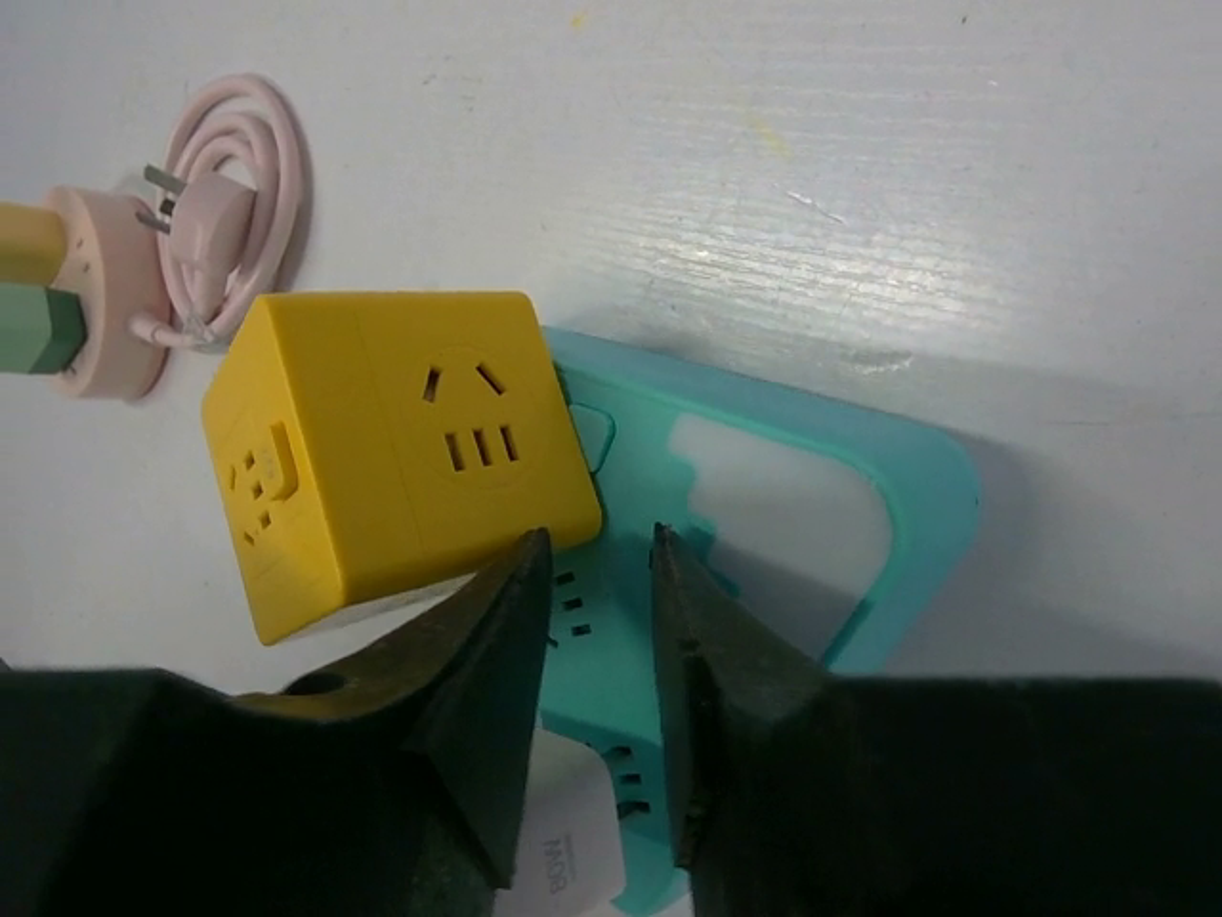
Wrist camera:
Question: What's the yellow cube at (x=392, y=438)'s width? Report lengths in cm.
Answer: 7.3

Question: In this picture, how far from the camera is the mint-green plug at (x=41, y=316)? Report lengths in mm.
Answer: 324

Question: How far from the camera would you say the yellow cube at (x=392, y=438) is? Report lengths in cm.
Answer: 13.7

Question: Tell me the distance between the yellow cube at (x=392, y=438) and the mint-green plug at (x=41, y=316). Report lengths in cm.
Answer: 28.9

